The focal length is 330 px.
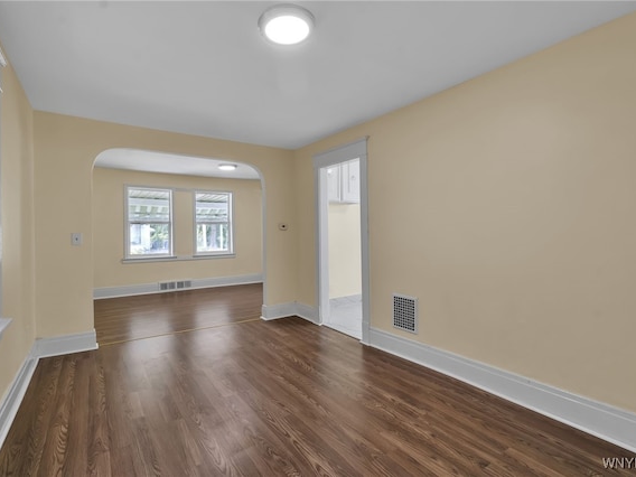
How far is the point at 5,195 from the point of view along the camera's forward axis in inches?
84.7

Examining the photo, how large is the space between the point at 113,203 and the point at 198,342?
163 inches

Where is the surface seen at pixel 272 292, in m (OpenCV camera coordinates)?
(-0.66, 0.78, 4.69)

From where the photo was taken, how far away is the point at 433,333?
298cm

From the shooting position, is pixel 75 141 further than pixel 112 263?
No

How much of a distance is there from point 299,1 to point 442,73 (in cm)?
135

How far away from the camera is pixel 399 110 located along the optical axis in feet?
10.7

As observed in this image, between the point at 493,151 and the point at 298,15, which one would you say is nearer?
the point at 298,15

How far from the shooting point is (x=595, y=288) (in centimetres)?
205

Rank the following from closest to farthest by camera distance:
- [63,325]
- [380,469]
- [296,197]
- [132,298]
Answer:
[380,469]
[63,325]
[296,197]
[132,298]

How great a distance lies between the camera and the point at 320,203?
439 cm

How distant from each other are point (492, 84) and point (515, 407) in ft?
7.78

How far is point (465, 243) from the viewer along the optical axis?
8.96ft

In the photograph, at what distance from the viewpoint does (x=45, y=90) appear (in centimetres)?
270

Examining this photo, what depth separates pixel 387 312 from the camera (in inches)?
135

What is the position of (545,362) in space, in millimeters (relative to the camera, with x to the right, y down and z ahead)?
(1548, 842, 2259)

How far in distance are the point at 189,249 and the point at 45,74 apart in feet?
16.3

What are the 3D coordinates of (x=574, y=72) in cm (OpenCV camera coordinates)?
(163, -106, 211)

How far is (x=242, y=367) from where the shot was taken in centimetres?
297

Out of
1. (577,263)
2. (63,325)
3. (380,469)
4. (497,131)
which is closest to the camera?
(380,469)

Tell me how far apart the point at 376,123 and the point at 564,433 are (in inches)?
117

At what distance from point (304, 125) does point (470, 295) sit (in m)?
2.49

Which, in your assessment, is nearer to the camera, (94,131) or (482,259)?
(482,259)
